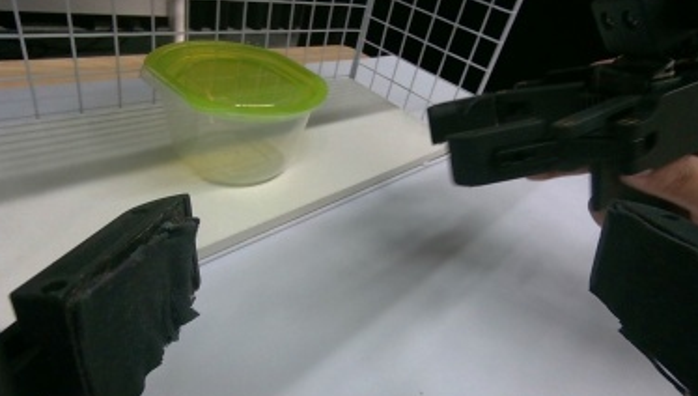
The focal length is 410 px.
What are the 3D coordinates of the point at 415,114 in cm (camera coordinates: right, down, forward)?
(7.3, -9.1, 44.3)

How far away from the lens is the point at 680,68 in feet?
0.565

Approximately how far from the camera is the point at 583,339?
0.825ft

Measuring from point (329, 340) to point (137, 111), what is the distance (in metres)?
0.225

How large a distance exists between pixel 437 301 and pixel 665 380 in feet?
0.476

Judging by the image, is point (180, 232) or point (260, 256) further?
point (260, 256)

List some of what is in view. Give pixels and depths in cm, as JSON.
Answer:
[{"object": "green lid", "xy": [236, 94], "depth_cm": 27.3}]

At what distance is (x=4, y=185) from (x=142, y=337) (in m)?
0.208

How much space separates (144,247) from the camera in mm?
70

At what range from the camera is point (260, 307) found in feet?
0.701

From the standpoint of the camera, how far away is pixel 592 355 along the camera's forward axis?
0.242 meters

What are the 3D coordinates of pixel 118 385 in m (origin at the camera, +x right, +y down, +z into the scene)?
(-0.036, 0.030, 0.064)

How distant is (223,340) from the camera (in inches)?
7.62

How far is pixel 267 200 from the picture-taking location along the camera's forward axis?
262 mm

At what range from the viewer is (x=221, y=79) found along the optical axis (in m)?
0.273

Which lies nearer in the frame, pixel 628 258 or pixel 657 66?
pixel 628 258

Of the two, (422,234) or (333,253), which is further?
(422,234)

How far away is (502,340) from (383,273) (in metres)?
0.080
